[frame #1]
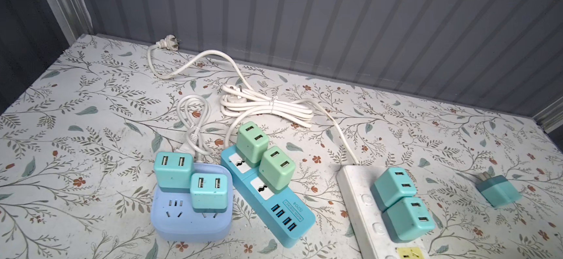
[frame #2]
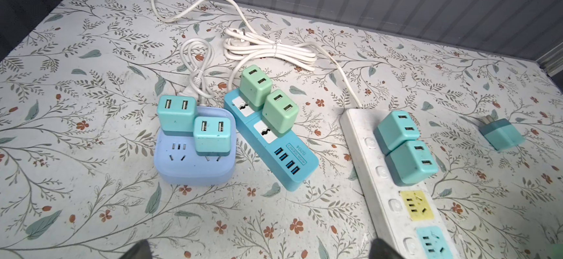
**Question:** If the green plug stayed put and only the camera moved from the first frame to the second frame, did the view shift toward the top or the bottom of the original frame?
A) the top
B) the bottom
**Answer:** B

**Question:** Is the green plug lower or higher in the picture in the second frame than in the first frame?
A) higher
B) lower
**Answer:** A

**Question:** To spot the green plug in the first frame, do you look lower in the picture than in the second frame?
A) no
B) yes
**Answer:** B

